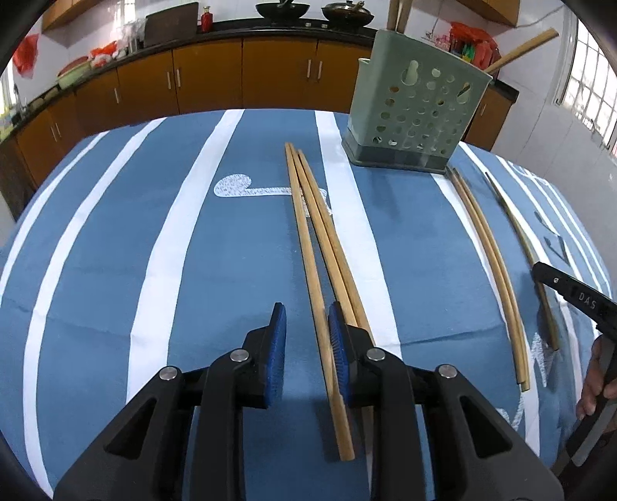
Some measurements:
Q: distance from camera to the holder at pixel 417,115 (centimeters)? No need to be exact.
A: ~19 centimeters.
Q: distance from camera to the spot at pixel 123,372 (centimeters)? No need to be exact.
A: ~9 centimeters.
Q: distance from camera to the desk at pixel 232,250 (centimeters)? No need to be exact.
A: ~16 centimeters.
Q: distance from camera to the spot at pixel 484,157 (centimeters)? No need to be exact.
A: ~34 centimeters.
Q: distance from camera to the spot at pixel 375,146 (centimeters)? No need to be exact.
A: ~22 centimeters.
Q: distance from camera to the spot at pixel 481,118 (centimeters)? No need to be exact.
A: ~122 centimeters.
